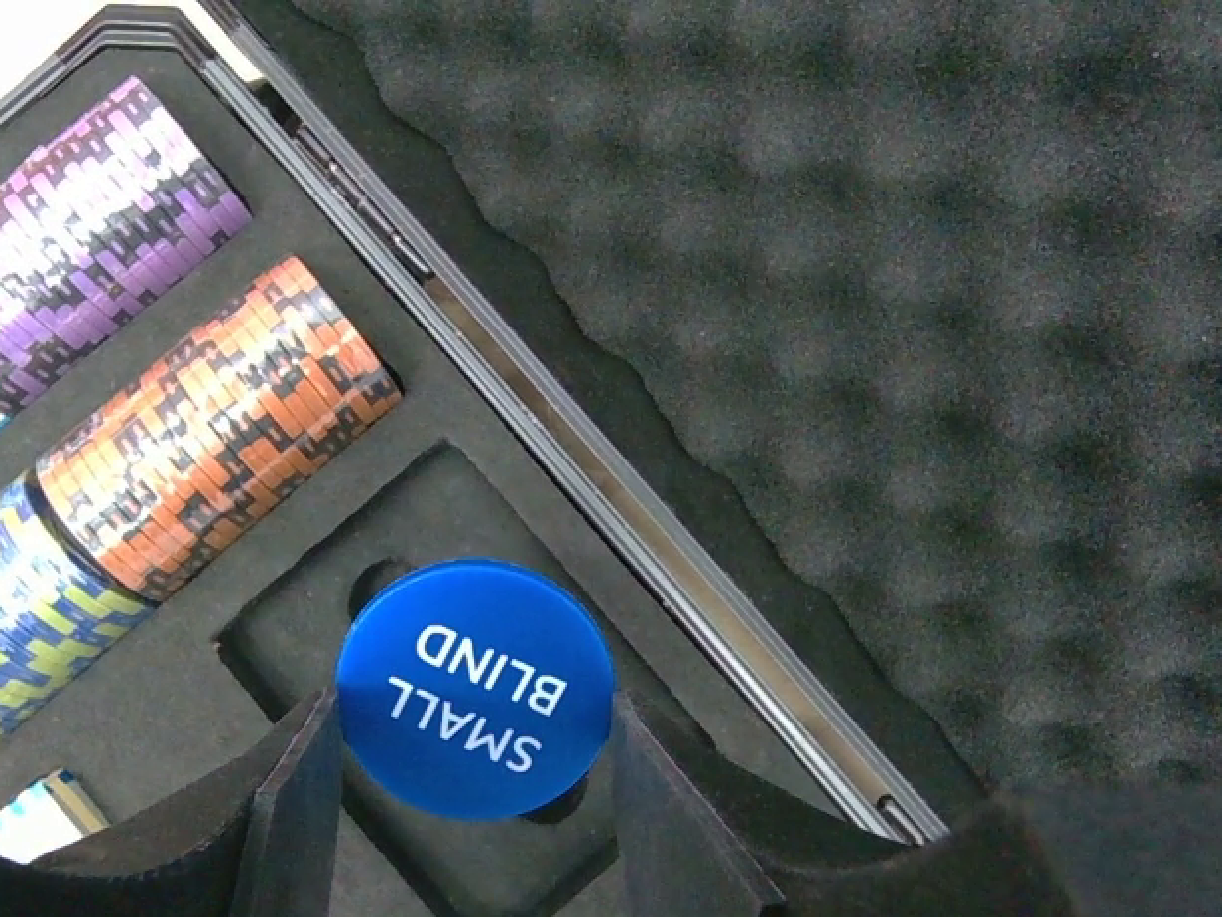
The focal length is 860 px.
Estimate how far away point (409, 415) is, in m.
0.185
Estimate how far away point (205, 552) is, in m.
0.178
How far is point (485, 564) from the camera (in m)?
0.143
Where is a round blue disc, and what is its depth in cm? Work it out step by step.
Position in the image: (475, 663)
Endpoints: (338, 689), (613, 689)
Size in the image = 613 - 338 = 275 px
True size ≈ 4.6 cm
Distance from the camera = focal length * true size / size in the image = 860 * 4.6 / 275 = 14.4 cm
